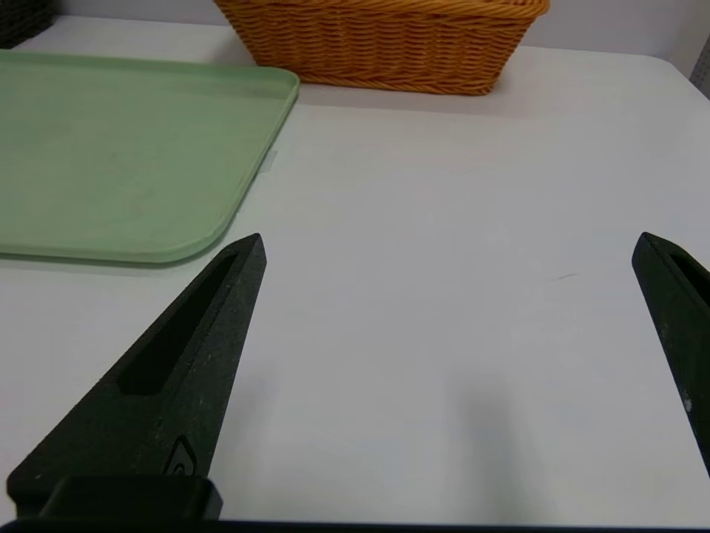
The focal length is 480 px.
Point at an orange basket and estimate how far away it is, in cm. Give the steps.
Position in the image: (381, 44)
Opposite edges: (246, 48), (516, 48)
Apparent size = 516 − 246 = 270 px
Real size ≈ 24.0 cm
Distance = focal length × real size / apparent size = 480 × 24.0 / 270 = 42.7 cm
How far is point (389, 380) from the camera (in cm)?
21.4
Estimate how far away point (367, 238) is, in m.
0.29
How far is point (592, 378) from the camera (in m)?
0.22
